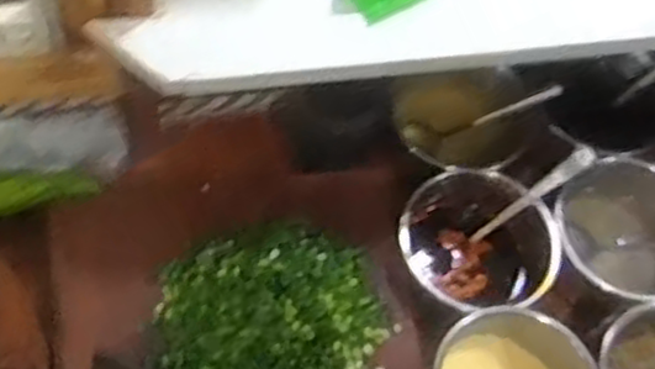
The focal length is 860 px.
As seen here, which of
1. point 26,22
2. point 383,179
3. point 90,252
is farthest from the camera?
point 383,179

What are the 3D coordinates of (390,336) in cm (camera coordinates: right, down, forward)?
(5.3, 13.0, 74.9)

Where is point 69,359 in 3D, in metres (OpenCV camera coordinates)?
(-0.213, 0.145, 0.691)

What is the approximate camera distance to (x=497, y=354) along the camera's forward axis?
77.2cm

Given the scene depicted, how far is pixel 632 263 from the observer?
823 millimetres

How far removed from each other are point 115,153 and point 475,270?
1.151 ft

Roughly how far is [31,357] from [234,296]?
17.0cm

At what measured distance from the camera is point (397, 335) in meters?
0.749

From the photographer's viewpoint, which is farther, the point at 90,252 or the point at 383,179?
the point at 383,179

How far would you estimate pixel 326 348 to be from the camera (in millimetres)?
710

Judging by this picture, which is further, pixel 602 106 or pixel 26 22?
pixel 602 106

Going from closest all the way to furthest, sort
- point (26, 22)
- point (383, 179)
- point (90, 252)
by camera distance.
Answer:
point (26, 22) → point (90, 252) → point (383, 179)

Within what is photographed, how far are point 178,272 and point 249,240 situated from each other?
0.225 ft

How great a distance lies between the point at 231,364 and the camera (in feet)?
2.267

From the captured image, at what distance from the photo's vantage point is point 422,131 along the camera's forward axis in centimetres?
83.8

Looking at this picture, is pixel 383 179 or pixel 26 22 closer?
pixel 26 22

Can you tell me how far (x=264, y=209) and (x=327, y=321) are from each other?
0.119m

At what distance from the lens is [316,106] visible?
75.3 cm

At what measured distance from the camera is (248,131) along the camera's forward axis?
0.838 metres

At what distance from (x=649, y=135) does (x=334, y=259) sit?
0.325m

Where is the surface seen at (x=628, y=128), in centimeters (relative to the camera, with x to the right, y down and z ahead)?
(27.8, -5.2, 83.6)

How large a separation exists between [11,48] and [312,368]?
34.9cm

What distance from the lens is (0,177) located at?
77.1 centimetres
